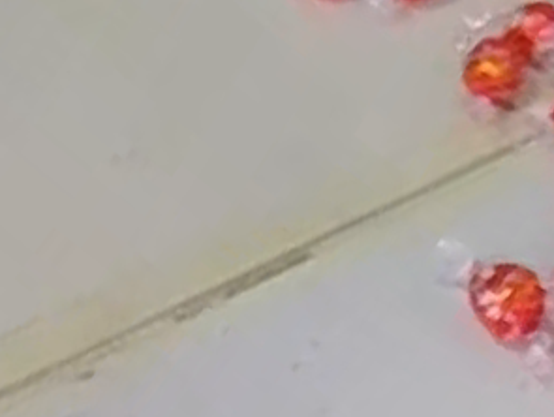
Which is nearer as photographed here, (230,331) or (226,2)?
(230,331)

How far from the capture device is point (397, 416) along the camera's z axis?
0.48 metres

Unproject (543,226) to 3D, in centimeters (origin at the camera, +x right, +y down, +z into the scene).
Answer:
(11.0, 0.7, 51.7)

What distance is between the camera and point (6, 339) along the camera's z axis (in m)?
0.51

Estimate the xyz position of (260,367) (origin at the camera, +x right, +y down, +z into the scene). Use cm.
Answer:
(-0.7, 6.2, 49.4)

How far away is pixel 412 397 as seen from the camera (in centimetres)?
48.2

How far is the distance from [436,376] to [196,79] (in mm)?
194

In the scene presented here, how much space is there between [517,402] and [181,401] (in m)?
0.13

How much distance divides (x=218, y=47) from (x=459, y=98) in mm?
120

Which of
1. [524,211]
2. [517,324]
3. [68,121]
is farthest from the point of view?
[68,121]

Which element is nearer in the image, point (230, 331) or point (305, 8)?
point (230, 331)

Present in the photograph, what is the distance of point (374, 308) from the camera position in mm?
507

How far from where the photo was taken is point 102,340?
20.10 inches

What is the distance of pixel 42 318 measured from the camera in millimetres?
519

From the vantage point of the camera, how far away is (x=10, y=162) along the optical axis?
57.0cm

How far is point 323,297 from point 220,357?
0.05 metres

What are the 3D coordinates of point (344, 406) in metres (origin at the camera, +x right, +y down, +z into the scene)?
(0.026, 0.076, 0.482)

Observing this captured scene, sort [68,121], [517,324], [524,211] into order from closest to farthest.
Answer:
1. [517,324]
2. [524,211]
3. [68,121]

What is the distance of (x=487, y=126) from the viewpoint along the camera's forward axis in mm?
555

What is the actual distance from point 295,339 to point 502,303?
0.08m

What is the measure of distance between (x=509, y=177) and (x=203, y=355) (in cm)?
15.1

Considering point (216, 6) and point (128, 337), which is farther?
point (216, 6)

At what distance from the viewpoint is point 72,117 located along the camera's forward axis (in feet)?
1.92
